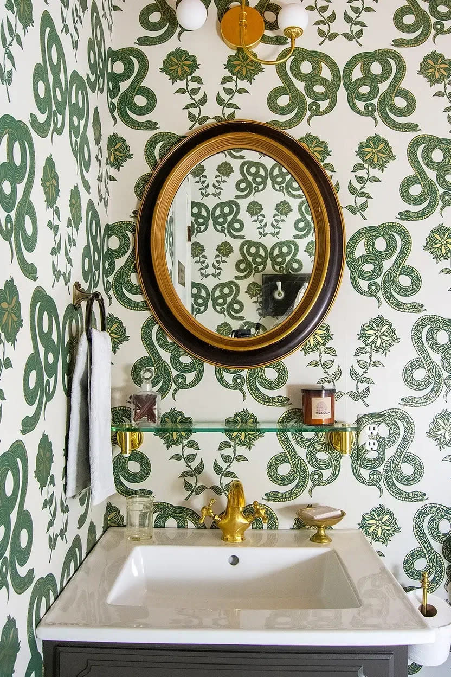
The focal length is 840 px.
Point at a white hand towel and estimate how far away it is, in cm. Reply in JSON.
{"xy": [100, 420], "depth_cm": 177.4}
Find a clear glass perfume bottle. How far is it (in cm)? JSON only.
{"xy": [146, 402], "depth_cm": 196.9}
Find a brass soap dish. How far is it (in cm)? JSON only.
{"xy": [320, 524], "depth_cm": 192.3}
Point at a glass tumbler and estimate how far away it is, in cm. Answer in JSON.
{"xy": [140, 517], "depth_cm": 196.0}
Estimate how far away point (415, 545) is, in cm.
200.6
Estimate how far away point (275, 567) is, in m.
1.900
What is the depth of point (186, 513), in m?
2.031
